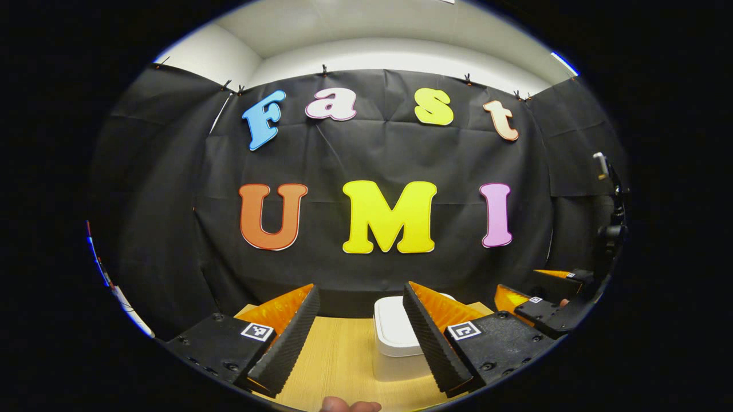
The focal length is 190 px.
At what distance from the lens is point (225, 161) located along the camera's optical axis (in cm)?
59.4

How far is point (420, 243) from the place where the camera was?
2.014 feet

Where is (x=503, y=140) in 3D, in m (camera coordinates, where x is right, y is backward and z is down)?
(0.636, -0.611, -0.366)

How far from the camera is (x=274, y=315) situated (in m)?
0.083

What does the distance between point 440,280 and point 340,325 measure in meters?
0.433

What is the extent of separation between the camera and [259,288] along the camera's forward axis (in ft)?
1.958

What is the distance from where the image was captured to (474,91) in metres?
0.616

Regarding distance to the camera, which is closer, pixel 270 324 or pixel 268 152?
pixel 270 324

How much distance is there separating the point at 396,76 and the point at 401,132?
0.370m

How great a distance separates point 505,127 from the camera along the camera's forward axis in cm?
60.1

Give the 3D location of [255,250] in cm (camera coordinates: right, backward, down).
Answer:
(-42.0, -59.4, 17.6)

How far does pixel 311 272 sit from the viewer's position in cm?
60.5

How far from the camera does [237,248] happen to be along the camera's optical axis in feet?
1.930

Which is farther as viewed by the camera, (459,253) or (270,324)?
(459,253)

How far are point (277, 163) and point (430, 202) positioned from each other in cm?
59.7

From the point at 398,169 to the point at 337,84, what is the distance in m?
0.536

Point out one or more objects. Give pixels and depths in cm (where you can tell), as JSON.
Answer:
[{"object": "white garbage bin", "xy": [394, 335]}, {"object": "wooden desktop", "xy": [338, 361]}, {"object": "black cloth wall", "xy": [378, 165], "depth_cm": 64.6}]
